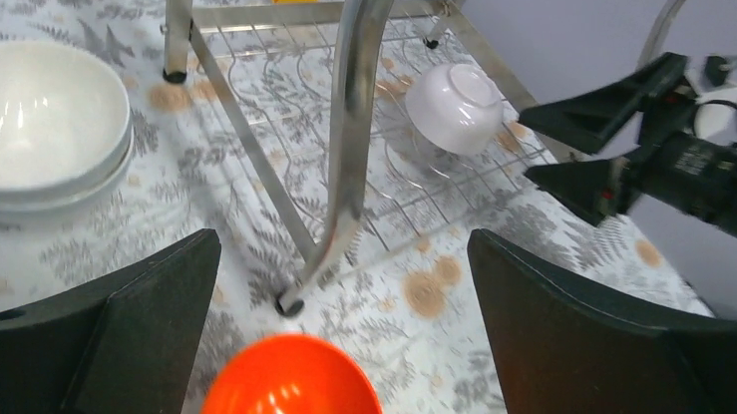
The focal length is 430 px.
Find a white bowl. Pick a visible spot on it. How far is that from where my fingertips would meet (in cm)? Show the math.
Where the fingertips would meet: at (345, 233), depth ~ 14.9 cm
White bowl: at (454, 97), depth ~ 43.7 cm
Forward = object depth - fingertip depth = 43.7 - 14.9 = 28.8 cm
Right of the fingertips ~ 10.6 cm
Down from the fingertips ~ -10.2 cm
Straight-line distance = sqrt(forward**2 + right**2 + down**2) = sqrt(28.8**2 + 10.6**2 + (-10.2)**2) = 32.3 cm
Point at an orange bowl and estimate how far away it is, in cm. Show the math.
Pixel: (292, 376)
Edge pixels: (219, 374), (364, 374)
Apparent size = 364 - 219 = 145 px
Actual size ~ 9.1 cm
Distance = focal length * actual size / apparent size = 430 * 9.1 / 145 = 27.0 cm
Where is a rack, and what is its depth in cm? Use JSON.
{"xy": [310, 42], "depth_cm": 55.0}
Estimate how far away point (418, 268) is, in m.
0.424
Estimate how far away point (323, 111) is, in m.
0.493
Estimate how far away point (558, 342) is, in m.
0.086
